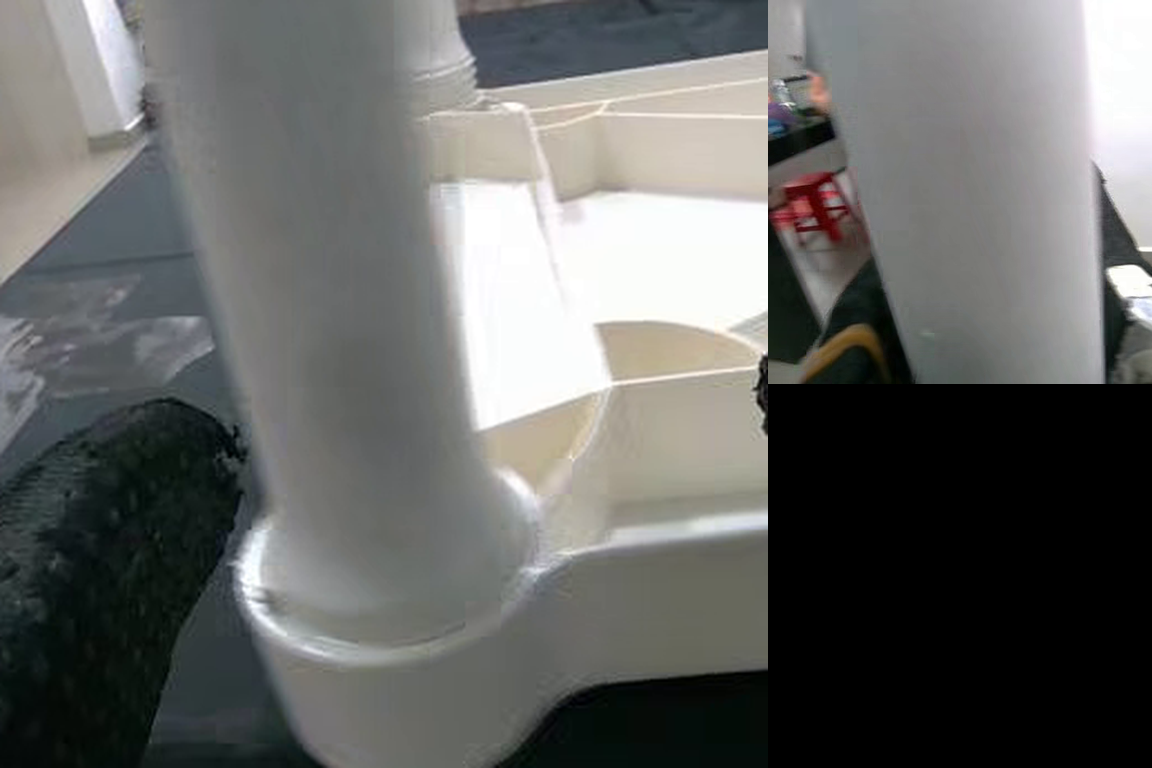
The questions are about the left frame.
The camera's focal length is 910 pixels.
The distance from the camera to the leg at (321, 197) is 113 mm.
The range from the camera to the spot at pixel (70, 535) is 72 mm.
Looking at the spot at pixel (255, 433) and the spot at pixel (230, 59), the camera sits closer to the spot at pixel (230, 59).
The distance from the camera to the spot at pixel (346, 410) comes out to 128 mm.
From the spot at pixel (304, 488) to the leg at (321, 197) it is 46 mm.
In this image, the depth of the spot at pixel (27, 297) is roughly 402 mm.
